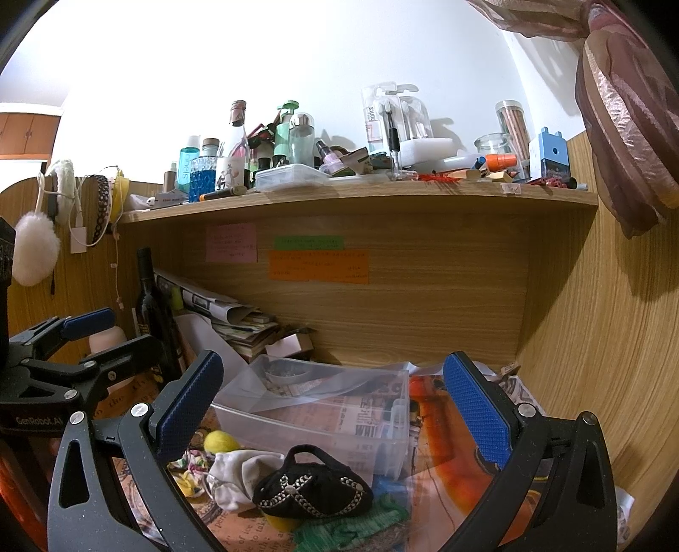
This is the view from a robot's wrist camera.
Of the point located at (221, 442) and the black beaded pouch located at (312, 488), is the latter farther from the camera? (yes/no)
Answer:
No.
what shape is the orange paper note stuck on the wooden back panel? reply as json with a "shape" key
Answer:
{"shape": "rectangle"}
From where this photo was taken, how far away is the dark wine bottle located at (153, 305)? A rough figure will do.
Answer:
374 millimeters.
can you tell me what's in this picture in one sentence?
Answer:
a robot gripper with blue pads reaches toward a messy wooden nook with a clear plastic bin, a pile of cloth items, a dark bottle and a shelf crowded with bottles and small odds and ends.
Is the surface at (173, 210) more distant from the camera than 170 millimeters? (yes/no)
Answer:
Yes.
